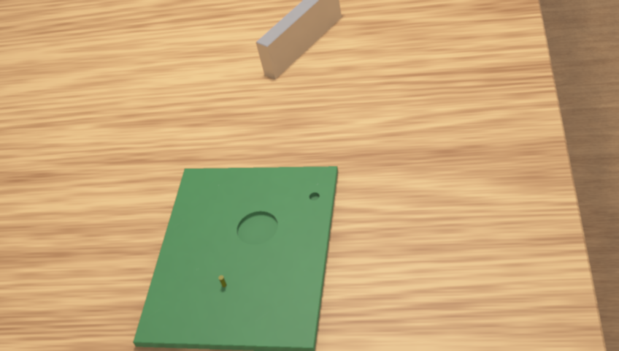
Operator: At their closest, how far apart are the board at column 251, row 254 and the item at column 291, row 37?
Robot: 15 cm.
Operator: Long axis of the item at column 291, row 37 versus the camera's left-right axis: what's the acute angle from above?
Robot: 51°.
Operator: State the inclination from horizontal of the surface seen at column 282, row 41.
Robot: 90°.
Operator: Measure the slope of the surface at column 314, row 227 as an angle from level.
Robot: 0°.
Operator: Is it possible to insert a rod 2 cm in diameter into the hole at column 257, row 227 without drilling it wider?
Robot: Yes.
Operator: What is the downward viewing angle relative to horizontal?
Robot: 48°.
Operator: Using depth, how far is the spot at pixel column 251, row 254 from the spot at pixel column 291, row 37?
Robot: 30 cm.
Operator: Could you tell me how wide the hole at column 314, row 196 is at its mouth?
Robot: 1 cm.
